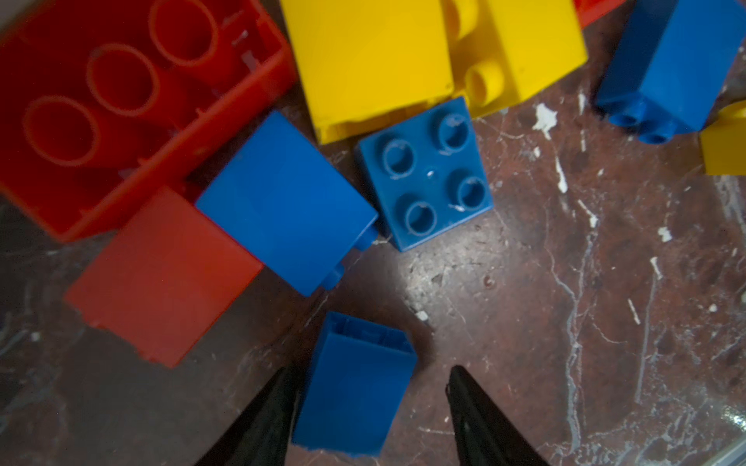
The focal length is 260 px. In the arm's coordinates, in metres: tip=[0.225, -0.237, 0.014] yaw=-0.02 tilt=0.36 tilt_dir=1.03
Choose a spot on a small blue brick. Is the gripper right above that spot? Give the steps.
Small blue brick: at (354, 395)
Spot straight below the gripper: (369, 383)
Gap right in the image ≈ -0.007 m
Gap up in the image ≈ 0.002 m
Image right, in the arm's axes = (cos(yaw), sin(yaw)) = (cos(-0.02), sin(-0.02)) = (1.000, -0.020)
Image up, in the arm's axes = (-sin(yaw), cos(yaw)) = (0.020, 1.000)
Move = gap right × image right + gap up × image up = -0.007 × (1.000, -0.020) + 0.002 × (0.020, 1.000) = (-0.007, 0.002) m
Goal = tip + move = (0.225, -0.237) + (-0.007, 0.002) = (0.218, -0.235) m
Distance to move = √((-0.007)² + 0.002²) = 0.007 m
Lined up (within 0.02 m)? 0.007 < 0.02, so yes
